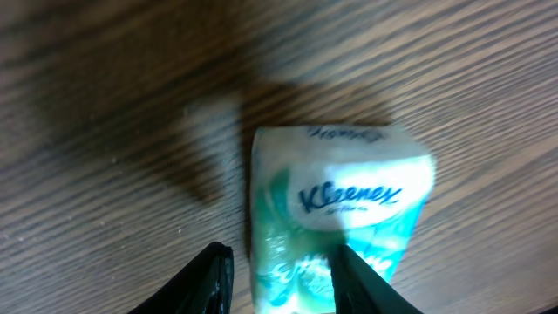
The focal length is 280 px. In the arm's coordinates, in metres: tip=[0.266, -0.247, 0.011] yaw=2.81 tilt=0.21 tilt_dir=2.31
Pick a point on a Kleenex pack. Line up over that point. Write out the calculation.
Kleenex pack: at (343, 175)
Spot straight below the gripper: (277, 257)
Error right in the image ≈ 0.018 m
Error up in the image ≈ 0.035 m
Image right, in the arm's axes = (cos(yaw), sin(yaw)) = (cos(2.81), sin(2.81)) = (-0.946, 0.326)
Image up, in the arm's axes = (-sin(yaw), cos(yaw)) = (-0.326, -0.946)
Move = error right × image right + error up × image up = 0.018 × (-0.946, 0.326) + 0.035 × (-0.326, -0.946) = (-0.028, -0.027) m
New position = tip + move = (0.266, -0.247) + (-0.028, -0.027) = (0.238, -0.274) m
Distance to move = √((-0.028)² + (-0.027)²) = 0.039 m
Lined up already (within 0.02 m)? 0.039 ≥ 0.02, so no
